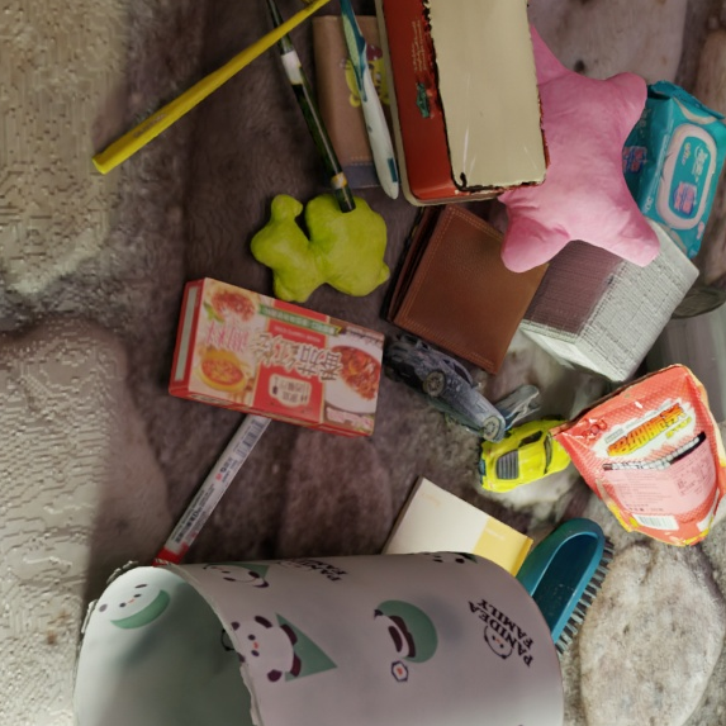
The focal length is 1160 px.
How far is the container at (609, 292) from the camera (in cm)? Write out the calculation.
Endpoints: (654, 221), (561, 361)
Real size: about 13.6 cm
Apparent size = sqrt((654 - 561)^2 + (361 - 221)^2) = 168 px
Distance = focal length * real size / apparent size = 1160 * 13.6 / 168 = 93.9 cm
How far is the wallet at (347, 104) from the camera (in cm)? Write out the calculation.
Endpoints: (337, 14), (360, 189)
Real size: about 12.1 cm
Apparent size = sqrt((360 - 337)^2 + (189 - 14)^2) = 177 px
Distance = focal length * real size / apparent size = 1160 * 12.1 / 177 = 79.3 cm
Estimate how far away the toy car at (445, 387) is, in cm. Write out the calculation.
Endpoints: (385, 342), (507, 427)
Real size: about 11.1 cm
Apparent size = sqrt((507 - 385)^2 + (427 - 342)^2) = 149 px
Distance = focal length * real size / apparent size = 1160 * 11.1 / 149 = 86.4 cm
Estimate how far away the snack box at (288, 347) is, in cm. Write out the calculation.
Endpoints: (177, 332), (380, 381)
Real size: about 14.0 cm
Apparent size = sqrt((380 - 177)^2 + (381 - 332)^2) = 209 px
Distance = focal length * real size / apparent size = 1160 * 14.0 / 209 = 77.7 cm
